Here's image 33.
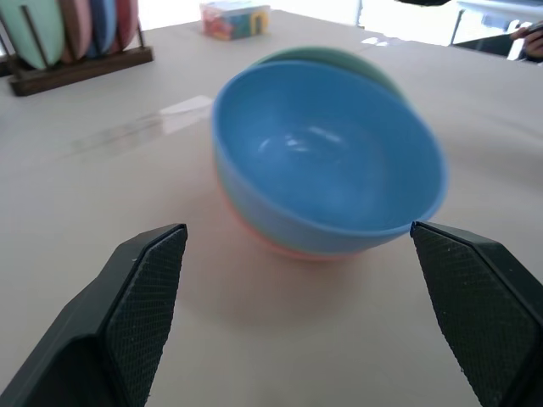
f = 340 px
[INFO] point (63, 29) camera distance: 46.7 cm
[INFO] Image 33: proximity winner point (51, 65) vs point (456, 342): Point (456, 342)
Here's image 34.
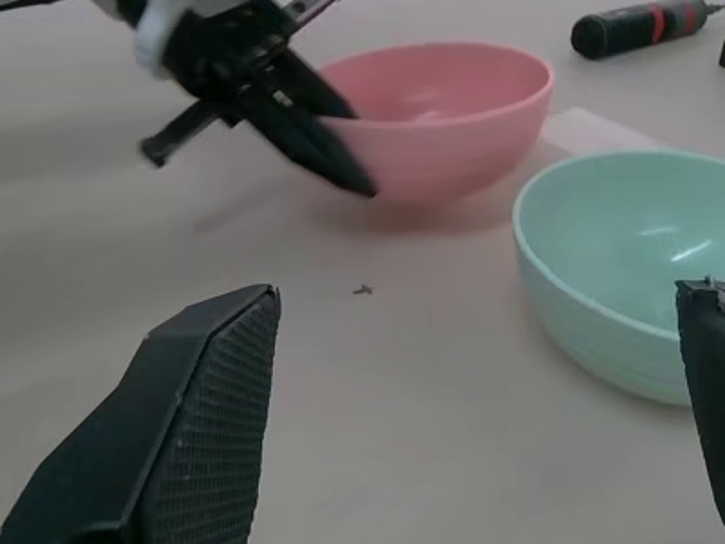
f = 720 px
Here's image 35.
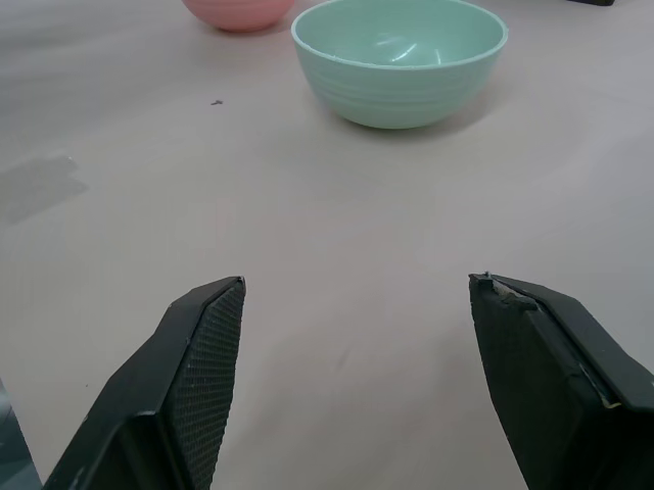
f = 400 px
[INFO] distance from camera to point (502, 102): 28.8 cm
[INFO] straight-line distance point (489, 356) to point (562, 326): 2.4 cm
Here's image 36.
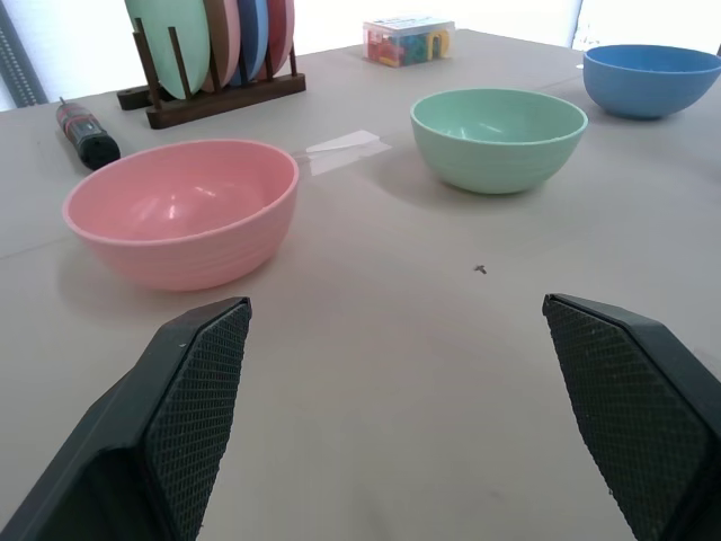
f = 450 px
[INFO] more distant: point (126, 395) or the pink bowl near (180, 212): The pink bowl near (180, 212)
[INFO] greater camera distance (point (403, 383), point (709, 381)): Point (403, 383)
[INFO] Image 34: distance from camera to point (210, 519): 7.4 cm
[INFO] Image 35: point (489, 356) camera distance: 9.0 cm
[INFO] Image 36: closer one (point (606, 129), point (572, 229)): Point (572, 229)
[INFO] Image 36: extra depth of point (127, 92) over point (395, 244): 26.8 cm
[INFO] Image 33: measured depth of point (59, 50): 47.6 cm
